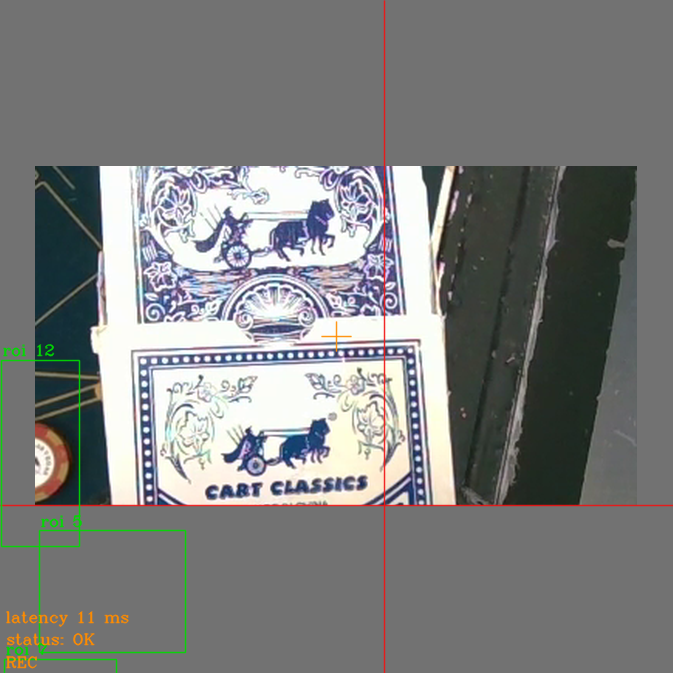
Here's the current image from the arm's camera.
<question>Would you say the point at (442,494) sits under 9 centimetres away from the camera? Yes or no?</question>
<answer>no</answer>
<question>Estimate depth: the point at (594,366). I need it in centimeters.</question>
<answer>39.7</answer>
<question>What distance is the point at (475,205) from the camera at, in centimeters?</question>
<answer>40.5</answer>
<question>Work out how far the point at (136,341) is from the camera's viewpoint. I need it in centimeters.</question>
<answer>12.3</answer>
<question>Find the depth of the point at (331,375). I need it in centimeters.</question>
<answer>12.7</answer>
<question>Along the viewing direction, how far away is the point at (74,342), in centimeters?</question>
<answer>35.8</answer>
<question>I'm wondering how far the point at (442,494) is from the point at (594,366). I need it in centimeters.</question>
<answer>30.4</answer>
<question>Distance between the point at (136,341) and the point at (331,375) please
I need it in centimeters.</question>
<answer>3.7</answer>
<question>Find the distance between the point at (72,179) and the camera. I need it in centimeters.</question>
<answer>37.4</answer>
